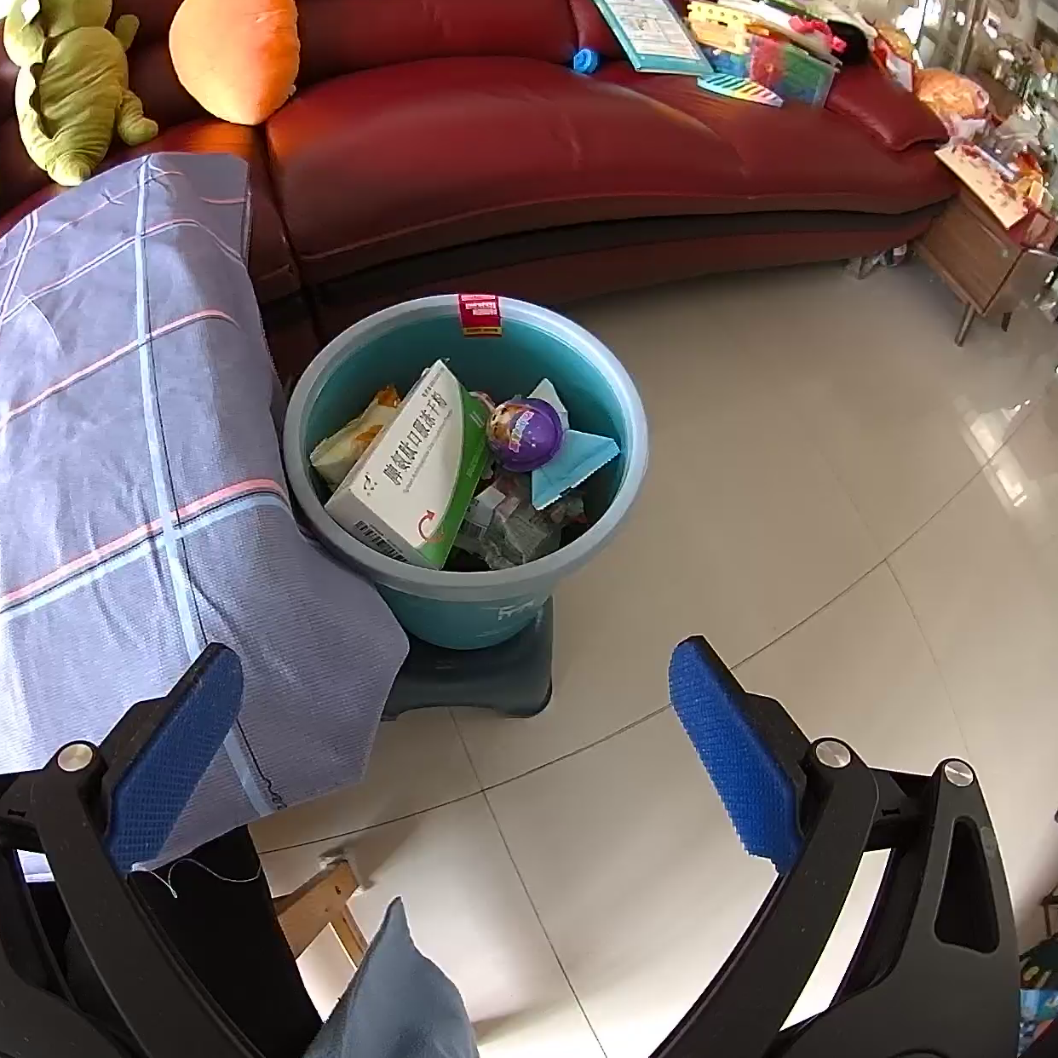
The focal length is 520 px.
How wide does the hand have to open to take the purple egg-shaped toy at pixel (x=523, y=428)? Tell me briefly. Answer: Approximately 0.051m.
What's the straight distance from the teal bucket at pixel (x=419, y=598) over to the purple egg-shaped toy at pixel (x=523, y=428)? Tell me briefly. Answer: 0.126m or so.
